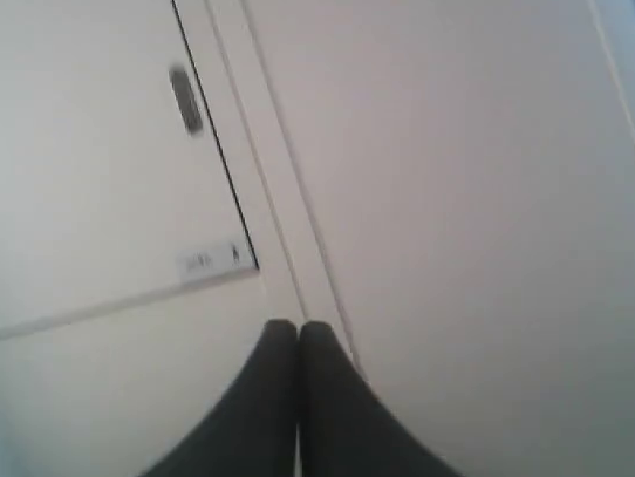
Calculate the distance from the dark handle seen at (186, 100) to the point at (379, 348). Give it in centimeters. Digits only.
50.8
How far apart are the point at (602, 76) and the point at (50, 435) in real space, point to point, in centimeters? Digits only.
107.0
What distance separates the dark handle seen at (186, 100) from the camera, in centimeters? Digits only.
89.9
